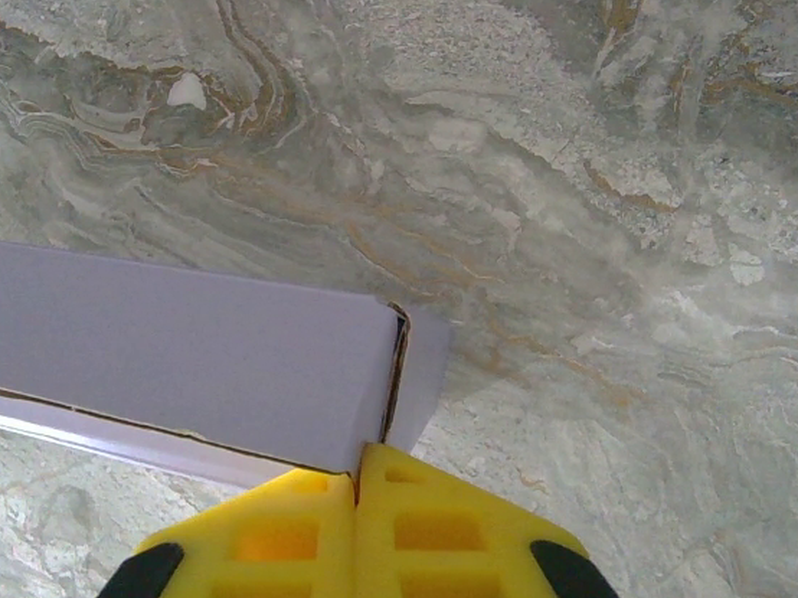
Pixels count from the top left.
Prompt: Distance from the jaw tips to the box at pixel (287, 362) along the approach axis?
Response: 0.7 in

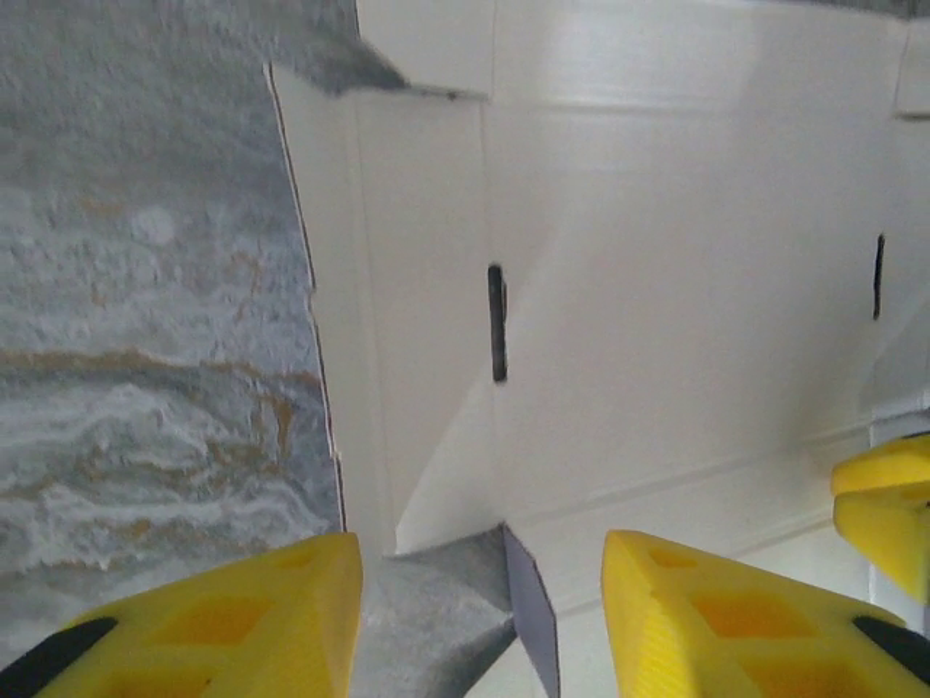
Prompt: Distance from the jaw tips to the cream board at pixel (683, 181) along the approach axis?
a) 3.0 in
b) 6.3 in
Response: b

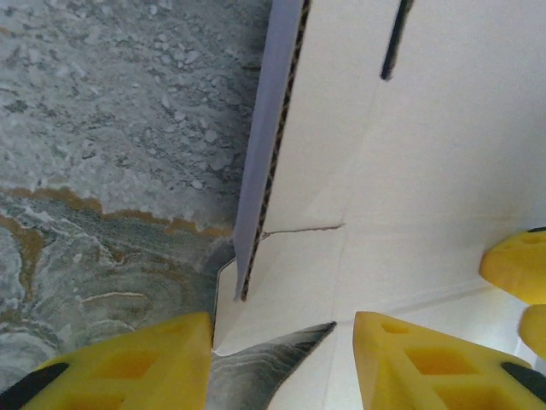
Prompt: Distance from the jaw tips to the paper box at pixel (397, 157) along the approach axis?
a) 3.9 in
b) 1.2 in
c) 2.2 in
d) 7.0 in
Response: c

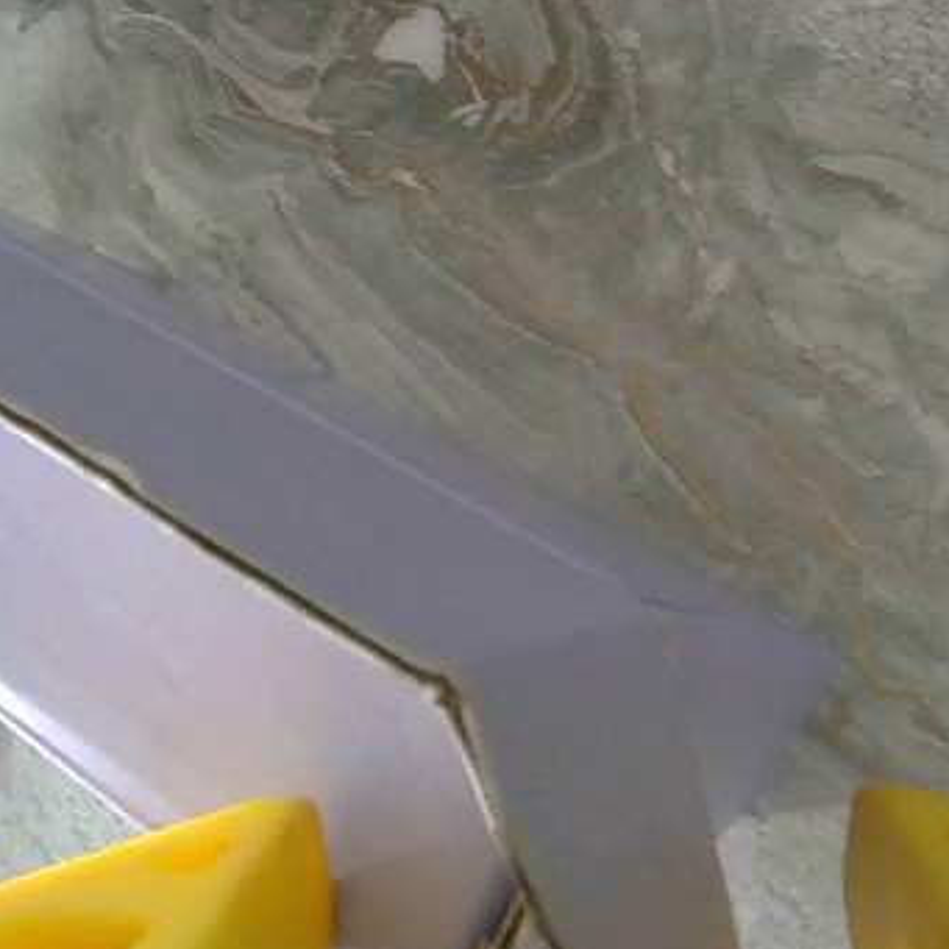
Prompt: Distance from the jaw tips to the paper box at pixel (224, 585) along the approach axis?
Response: 0.4 in

